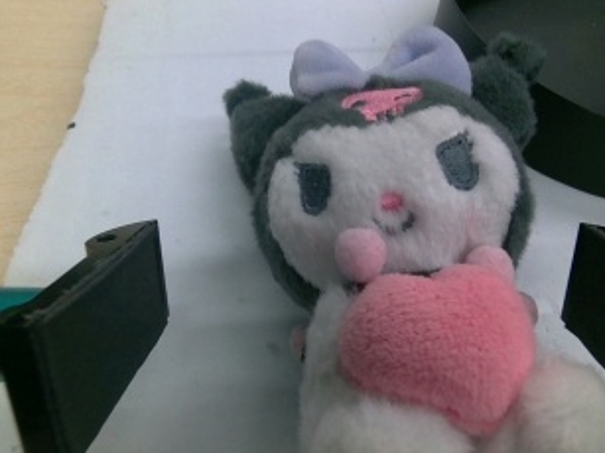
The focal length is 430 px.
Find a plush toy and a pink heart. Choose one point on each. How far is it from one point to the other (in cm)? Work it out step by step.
Plush toy: at (377, 156), depth ≈ 8.1 cm
Pink heart: at (438, 343), depth ≈ 5.9 cm
Difference across the image ≈ 3.0 cm
Depth difference = 8.1 - 5.9 = 2.2 cm
Total distance = sqrt(difference across the image^2 + depth difference^2) = sqrt(3.0^2 + 2.2^2) = 3.7 cm
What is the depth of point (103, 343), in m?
0.07
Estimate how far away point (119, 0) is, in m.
0.20
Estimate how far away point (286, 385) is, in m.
0.11
